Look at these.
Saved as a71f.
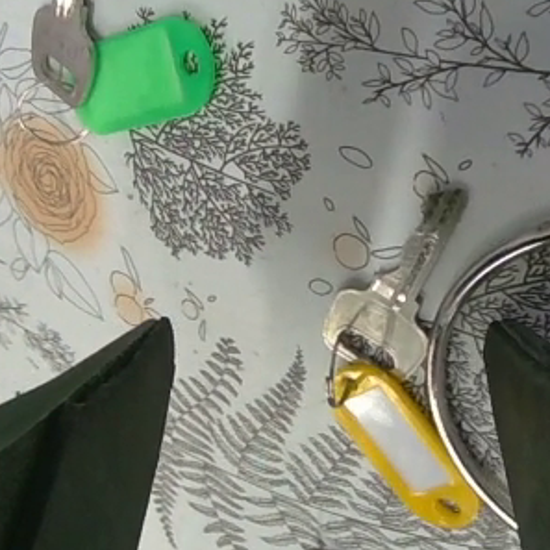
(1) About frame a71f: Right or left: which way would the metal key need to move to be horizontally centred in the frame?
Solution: left
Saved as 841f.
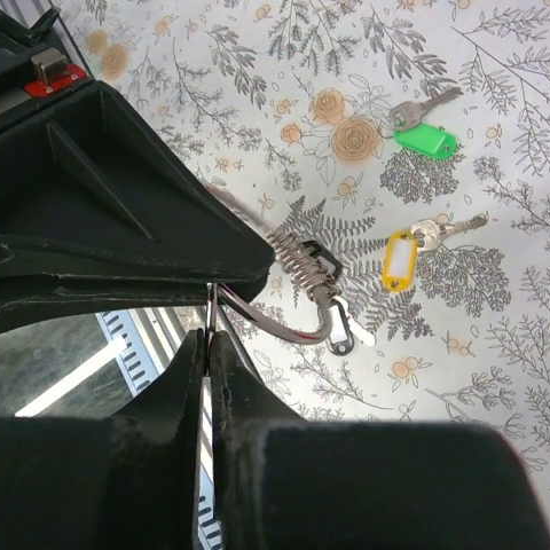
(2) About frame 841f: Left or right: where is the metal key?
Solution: right
